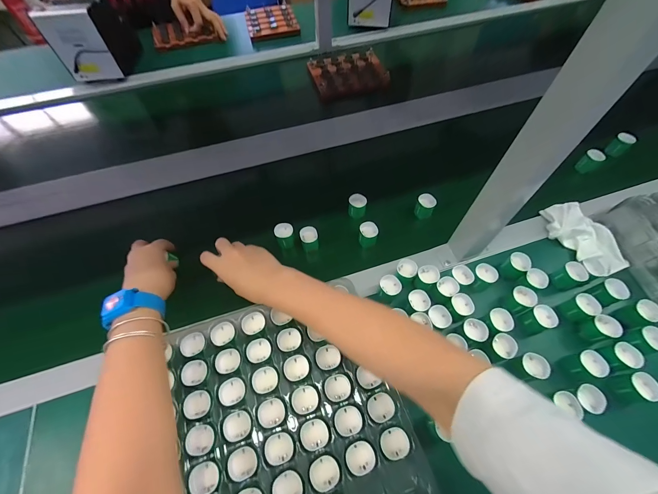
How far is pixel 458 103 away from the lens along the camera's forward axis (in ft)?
2.119

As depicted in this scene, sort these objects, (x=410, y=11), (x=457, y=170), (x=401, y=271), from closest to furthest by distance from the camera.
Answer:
1. (x=401, y=271)
2. (x=457, y=170)
3. (x=410, y=11)

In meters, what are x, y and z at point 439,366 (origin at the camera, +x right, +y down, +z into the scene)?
(0.092, 0.100, 0.237)

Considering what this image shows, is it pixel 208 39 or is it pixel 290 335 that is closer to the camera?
pixel 290 335

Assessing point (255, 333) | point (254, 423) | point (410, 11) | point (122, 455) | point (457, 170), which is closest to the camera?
point (122, 455)

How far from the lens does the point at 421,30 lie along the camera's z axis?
85.6 cm

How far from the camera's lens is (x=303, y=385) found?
1.135ft

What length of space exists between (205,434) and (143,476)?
4.86 inches

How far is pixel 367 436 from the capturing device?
0.310 metres

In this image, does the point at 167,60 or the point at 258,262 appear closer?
the point at 258,262

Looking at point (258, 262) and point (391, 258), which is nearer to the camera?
point (258, 262)

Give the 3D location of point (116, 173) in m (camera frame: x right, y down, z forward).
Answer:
(-0.569, -0.197, 0.764)

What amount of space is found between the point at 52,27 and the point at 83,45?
0.054 m

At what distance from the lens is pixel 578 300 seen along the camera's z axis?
387mm

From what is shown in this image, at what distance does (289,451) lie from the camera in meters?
0.312

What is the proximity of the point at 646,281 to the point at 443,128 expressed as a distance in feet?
1.323

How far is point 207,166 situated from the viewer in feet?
2.551

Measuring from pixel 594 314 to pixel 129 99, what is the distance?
1.115 metres

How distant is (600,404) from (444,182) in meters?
0.421

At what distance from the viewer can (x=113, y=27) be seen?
0.711 m

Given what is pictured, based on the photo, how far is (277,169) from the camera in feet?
2.640

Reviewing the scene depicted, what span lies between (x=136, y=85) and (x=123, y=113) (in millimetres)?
103

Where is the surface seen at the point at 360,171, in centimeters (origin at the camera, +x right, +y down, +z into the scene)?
(8.1, -19.6, 73.8)
